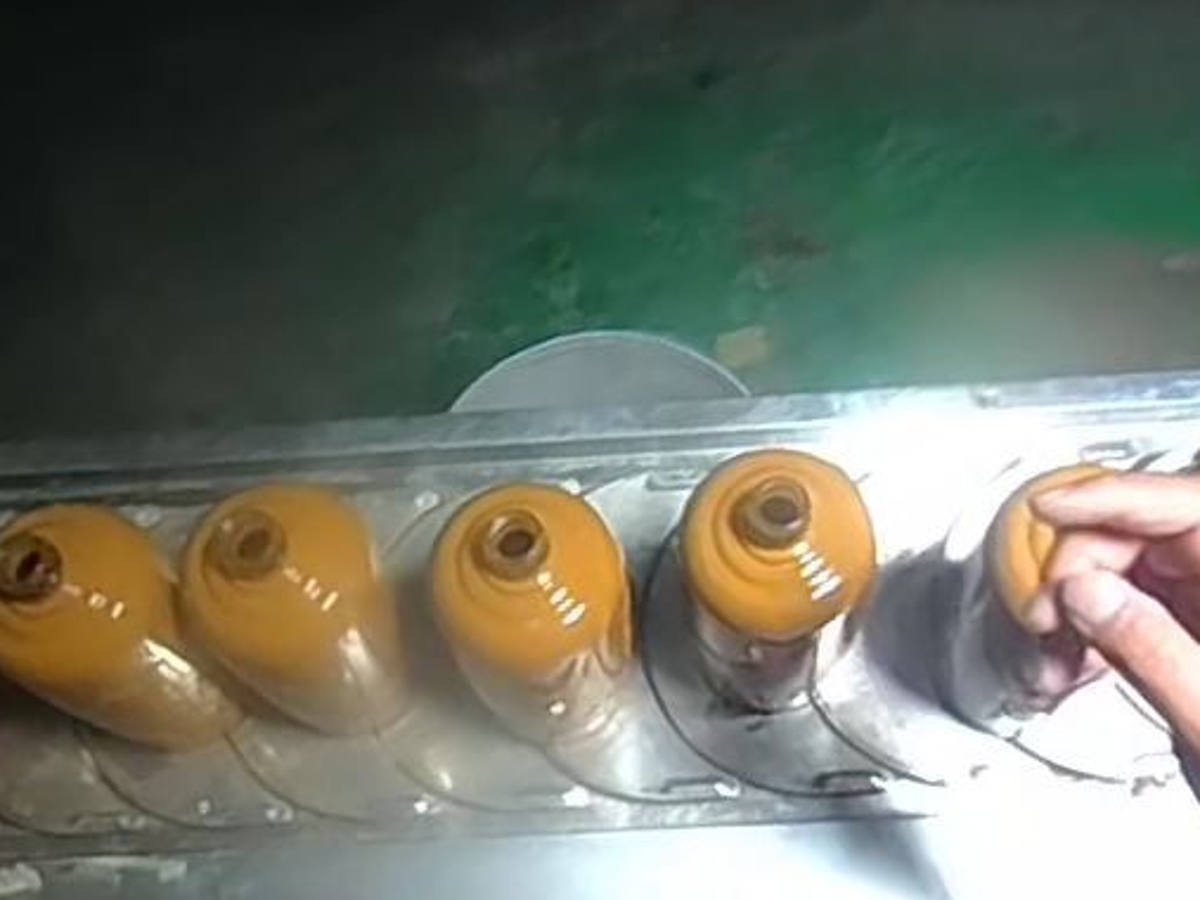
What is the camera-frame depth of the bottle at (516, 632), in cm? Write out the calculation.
Opposite edges: (548, 484), (549, 749)
Real size across the view ≈ 12.2 cm
Apparent size = √((549 − 548)² + (749 − 484)²) = 265 px
Focal length ≈ 1380 px
Distance = focal length × real size / apparent size = 1380 × 12.2 / 265 = 63.5 cm
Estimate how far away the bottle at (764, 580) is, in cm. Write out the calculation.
Opposite edges: (773, 449), (773, 711)
Real size across the view ≈ 12.0 cm
Apparent size = 711 − 449 = 262 px
Distance = focal length × real size / apparent size = 1380 × 12.0 / 262 = 63.2 cm
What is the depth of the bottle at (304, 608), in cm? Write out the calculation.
Opposite edges: (311, 484), (311, 730)
Real size across the view ≈ 11.4 cm
Apparent size = 730 − 484 = 246 px
Distance = focal length × real size / apparent size = 1380 × 11.4 / 246 = 64.0 cm
